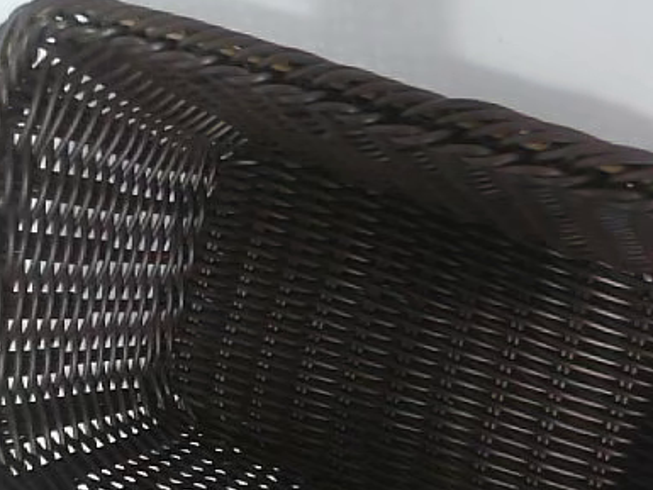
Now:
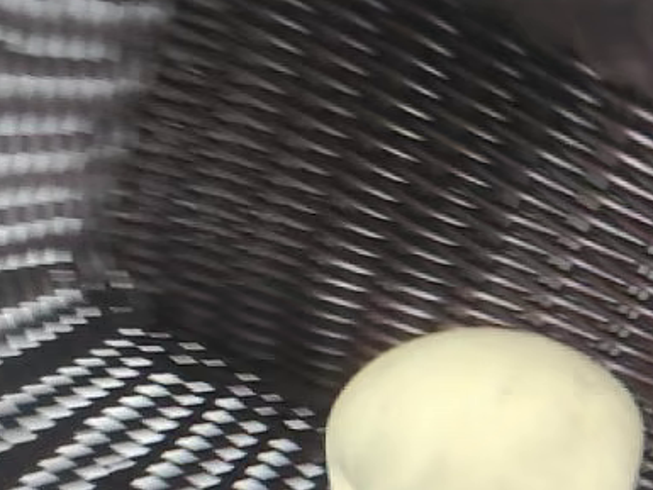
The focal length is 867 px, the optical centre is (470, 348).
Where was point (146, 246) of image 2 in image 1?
[195, 372]
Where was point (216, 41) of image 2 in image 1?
[235, 233]
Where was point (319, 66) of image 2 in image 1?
[298, 239]
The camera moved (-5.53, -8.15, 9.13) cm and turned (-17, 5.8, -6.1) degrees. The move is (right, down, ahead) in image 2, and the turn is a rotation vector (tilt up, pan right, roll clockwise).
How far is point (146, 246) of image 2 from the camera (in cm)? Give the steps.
In image 1: (195, 372)
Lens distortion: small
With the camera's turn undone = (195, 372) rotated by (17, -5.8, 6.1) degrees = (93, 67)
Shift in y = 67 - 246 = -179 px
Pixels from centre = 67 - 348 = -281 px
Depth = (focal length * move down - pixels from centre * move ahead) / shift = (867 * (-8.15) - (-281) * 9.13) / (-179) = (-7066.05 - (-2565.53)) / (-179) = -4500.52 / (-179) = 25.1 cm
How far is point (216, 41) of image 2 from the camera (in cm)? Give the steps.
In image 1: (235, 233)
Lens distortion: small
With the camera's turn undone = (235, 233) rotated by (17, -5.8, 6.1) degrees = (140, -91)
Shift in y = -91 - 41 = -132 px
Pixels from centre = -91 - 348 = -439 px
Depth = (focal length * move down - pixels from centre * move ahead) / shift = (867 * (-8.15) - (-439) * 9.13) / (-132) = (-7066.05 - (-4008.07)) / (-132) = -3057.98 / (-132) = 23.2 cm
